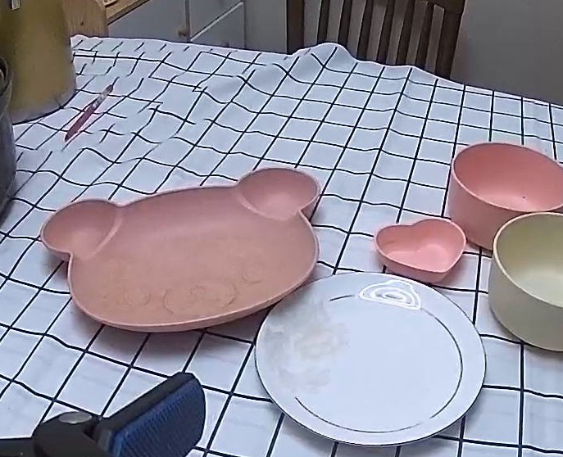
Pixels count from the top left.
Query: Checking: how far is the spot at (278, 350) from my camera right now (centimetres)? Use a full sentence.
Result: Measured from the camera, the spot at (278, 350) is 41.8 cm away.
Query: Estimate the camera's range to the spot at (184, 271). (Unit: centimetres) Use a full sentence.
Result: The spot at (184, 271) is at a depth of 49.5 cm.
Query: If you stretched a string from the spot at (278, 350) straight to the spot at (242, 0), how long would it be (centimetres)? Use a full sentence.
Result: The vector from the spot at (278, 350) to the spot at (242, 0) has a length of 122.8 cm.
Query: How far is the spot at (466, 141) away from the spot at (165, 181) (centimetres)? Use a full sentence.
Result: The straight-line distance between the spot at (466, 141) and the spot at (165, 181) is 33.1 cm.
